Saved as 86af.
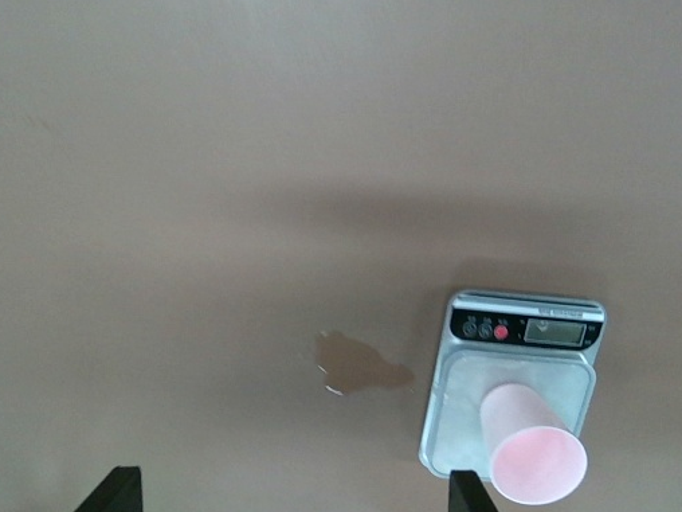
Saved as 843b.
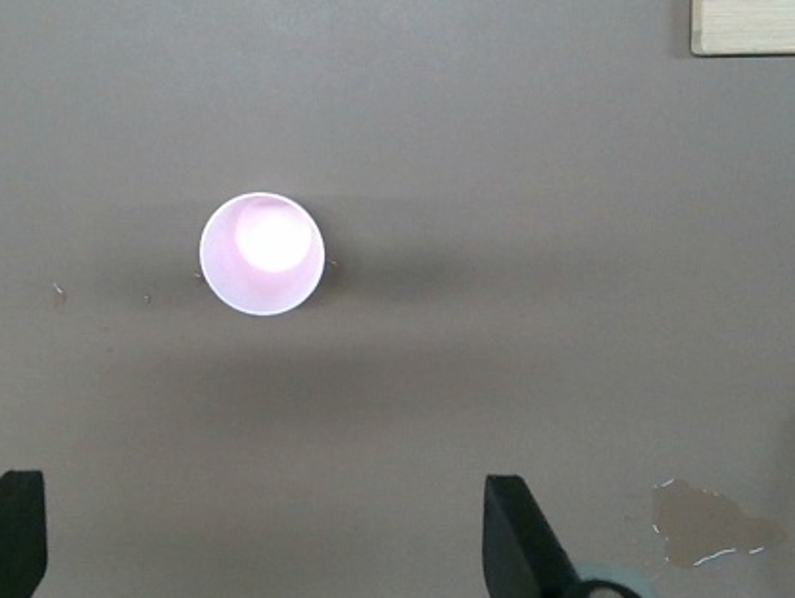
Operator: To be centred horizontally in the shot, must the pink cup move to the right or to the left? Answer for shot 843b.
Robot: Right
